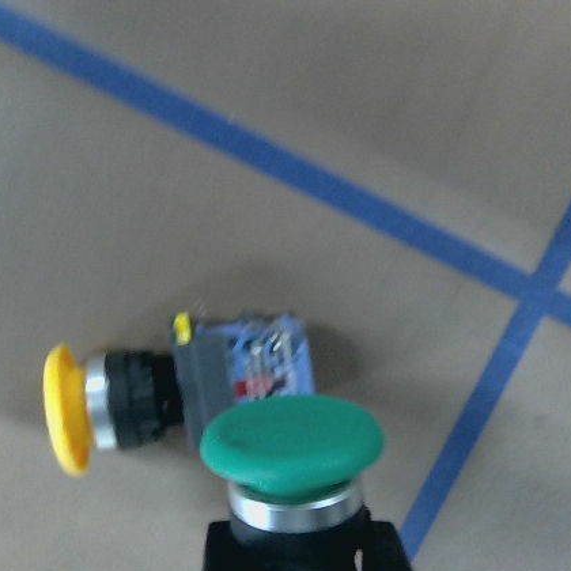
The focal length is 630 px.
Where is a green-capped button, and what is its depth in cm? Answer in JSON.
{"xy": [286, 447], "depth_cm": 13.6}
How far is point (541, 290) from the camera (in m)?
0.212
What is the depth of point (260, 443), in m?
0.139
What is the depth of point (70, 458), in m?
0.177
